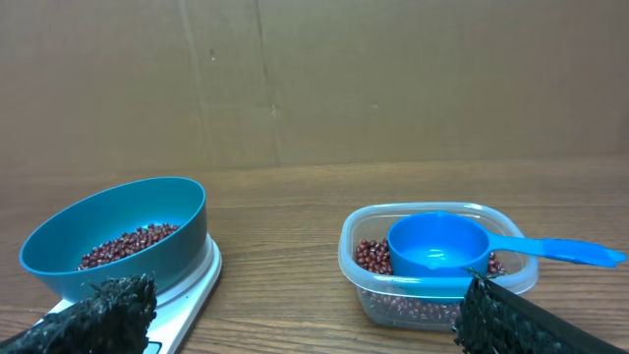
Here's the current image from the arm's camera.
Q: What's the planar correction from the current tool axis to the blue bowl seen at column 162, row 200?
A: Left: 0.186 meters, down: 0.119 meters.
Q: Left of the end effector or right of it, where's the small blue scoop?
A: Right.
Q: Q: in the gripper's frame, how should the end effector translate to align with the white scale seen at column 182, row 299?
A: Left: 0.130 meters, down: 0.172 meters.
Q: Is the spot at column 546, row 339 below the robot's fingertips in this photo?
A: Yes.
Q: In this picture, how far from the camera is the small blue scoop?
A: 0.321 meters.
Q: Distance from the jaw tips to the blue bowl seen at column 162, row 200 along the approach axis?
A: 0.271 meters.
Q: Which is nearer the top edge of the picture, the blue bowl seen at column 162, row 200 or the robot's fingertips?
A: The blue bowl seen at column 162, row 200.
